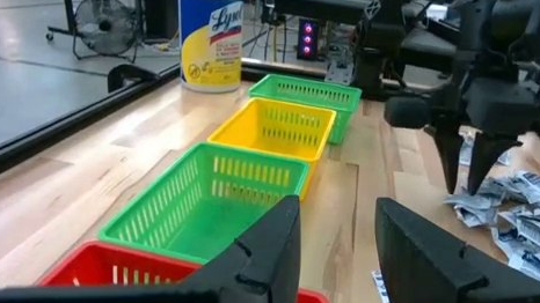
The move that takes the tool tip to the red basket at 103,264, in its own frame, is fourteen centimetres left, nine centimetres down and ten centimetres forward.
